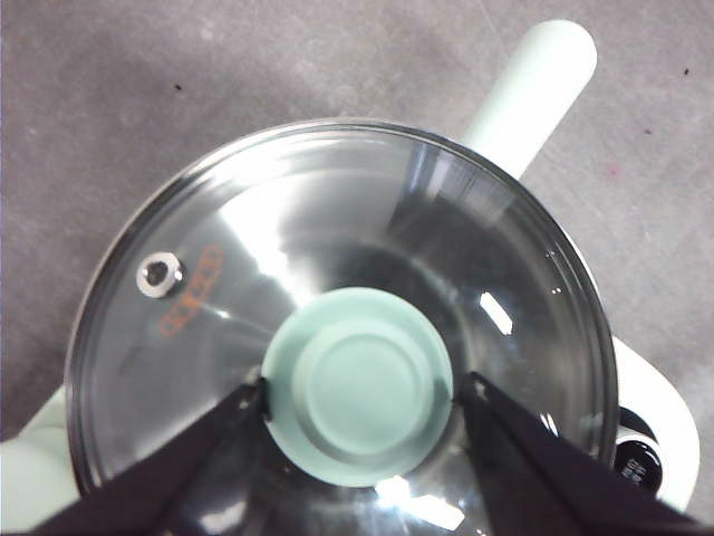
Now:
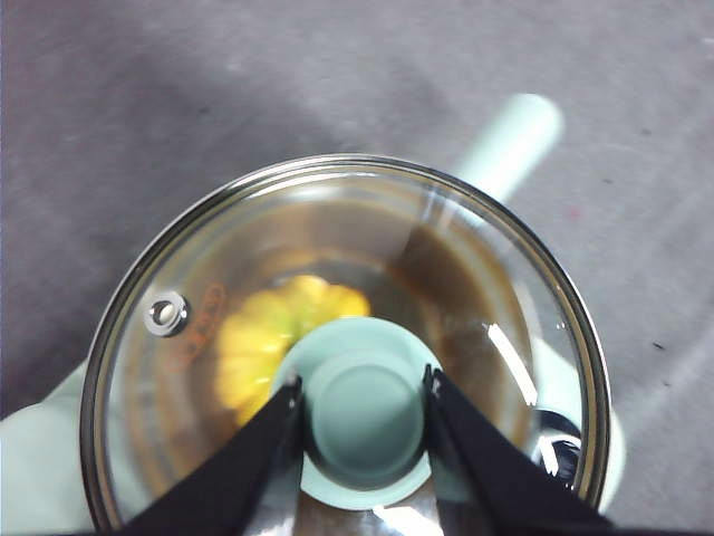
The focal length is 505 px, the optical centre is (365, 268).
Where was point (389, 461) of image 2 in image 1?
moved
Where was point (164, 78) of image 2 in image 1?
[132, 55]
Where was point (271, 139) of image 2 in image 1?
[257, 113]
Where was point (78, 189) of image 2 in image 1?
[46, 188]
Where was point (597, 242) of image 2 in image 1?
[639, 203]
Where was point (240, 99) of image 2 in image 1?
[219, 72]
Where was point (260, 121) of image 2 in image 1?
[243, 94]
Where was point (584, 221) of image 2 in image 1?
[622, 179]
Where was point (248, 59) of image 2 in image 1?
[224, 25]
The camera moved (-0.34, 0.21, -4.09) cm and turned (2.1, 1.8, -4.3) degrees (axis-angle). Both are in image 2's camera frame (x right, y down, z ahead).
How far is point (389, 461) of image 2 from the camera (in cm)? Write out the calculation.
Same point in image 1: it moved, so can't triangulate
Estimated depth ≈ 10.2 cm
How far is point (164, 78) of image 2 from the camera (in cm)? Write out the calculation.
Same point in image 1: (132, 55)
Lens distortion: small
Without the rotation = (132, 55) rotated by (-2.1, -1.8, 4.3) degrees = (132, 56)
Disparity in x = 132 − 164 = -32 px
Pixels from centre = 132 − 365 = -233 px
Depth = (focal length × move right − pixels from centre × move ahead) ÷ disparity = (505 × (-0.34) − (-233) × (-4.09)) ÷ (-32) = (-171.7 − 952.97) ÷ (-32) = -1124.67 ÷ (-32) = 35.1 cm
